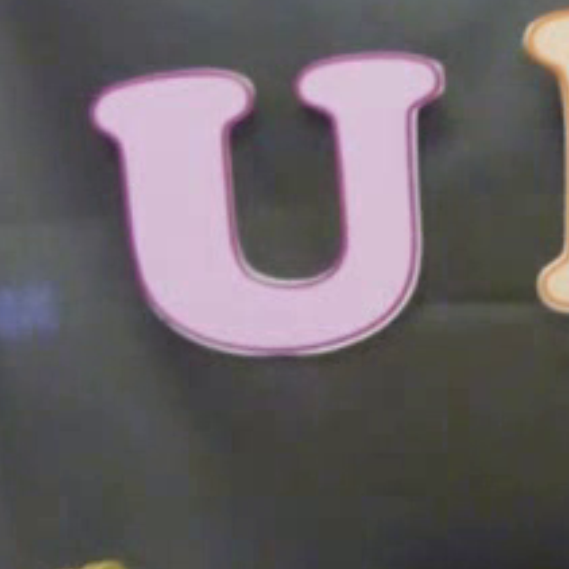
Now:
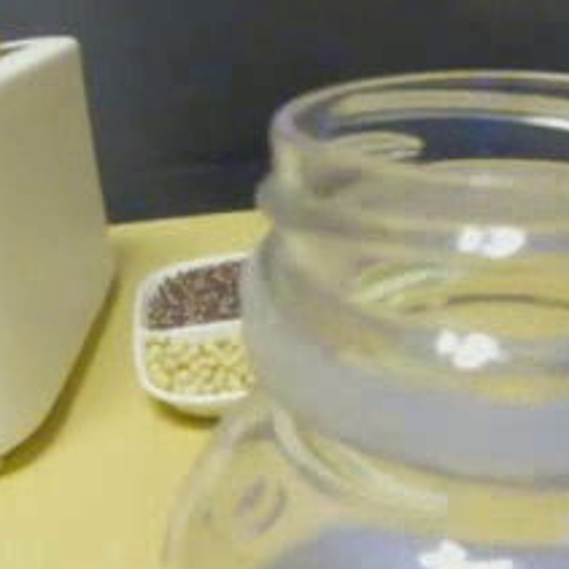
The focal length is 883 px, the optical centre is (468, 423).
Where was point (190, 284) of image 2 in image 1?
out of view
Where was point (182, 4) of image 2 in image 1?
[278, 473]
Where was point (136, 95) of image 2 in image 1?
[244, 549]
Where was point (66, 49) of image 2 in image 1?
out of view
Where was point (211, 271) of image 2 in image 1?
out of view
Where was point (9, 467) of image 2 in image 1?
out of view
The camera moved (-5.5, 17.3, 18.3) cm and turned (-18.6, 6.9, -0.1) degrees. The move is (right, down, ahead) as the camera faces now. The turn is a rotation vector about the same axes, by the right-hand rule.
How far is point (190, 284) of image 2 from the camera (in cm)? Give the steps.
Same point in image 1: out of view, so can't triangulate
Depth by eye: about 43.5 cm
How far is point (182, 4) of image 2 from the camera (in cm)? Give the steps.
Same point in image 1: (278, 473)
Lens distortion: too large to triangulate
Depth by eye: about 59.4 cm
